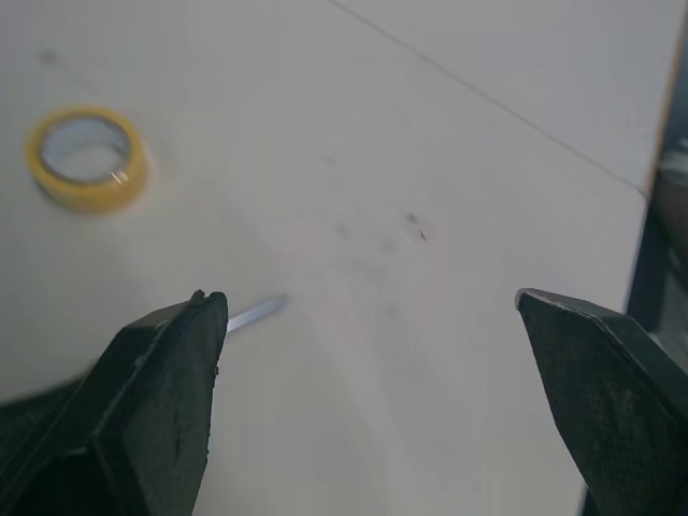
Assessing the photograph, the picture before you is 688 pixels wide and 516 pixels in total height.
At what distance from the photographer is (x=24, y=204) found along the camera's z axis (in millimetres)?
180

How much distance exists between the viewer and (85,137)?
0.645ft

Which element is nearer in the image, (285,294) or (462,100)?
(285,294)

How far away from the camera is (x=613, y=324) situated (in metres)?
0.071

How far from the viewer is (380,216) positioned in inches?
8.96

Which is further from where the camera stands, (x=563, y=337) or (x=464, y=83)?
(x=464, y=83)

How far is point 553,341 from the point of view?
85mm

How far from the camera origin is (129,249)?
186mm

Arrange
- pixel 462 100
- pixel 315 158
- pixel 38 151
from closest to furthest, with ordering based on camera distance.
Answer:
1. pixel 38 151
2. pixel 315 158
3. pixel 462 100

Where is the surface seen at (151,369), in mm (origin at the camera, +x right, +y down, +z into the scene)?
(-29, 16, 63)

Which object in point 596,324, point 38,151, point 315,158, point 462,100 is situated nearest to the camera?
point 596,324

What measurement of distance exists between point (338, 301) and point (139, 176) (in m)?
0.110

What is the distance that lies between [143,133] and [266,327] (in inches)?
4.41

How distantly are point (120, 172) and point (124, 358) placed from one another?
15.7 centimetres

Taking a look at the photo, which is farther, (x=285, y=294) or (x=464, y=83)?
(x=464, y=83)

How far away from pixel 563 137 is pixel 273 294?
229mm

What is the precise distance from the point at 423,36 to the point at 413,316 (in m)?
0.194

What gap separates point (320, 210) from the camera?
0.220 meters

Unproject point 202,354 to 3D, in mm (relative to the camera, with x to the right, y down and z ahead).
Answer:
(-28, 19, 84)

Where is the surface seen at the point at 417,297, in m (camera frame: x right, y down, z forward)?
(0.038, 0.019, 0.217)

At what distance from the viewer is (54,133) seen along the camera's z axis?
19.1cm

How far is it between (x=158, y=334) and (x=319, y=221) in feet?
0.498

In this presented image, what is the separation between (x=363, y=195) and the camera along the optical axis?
23.0cm
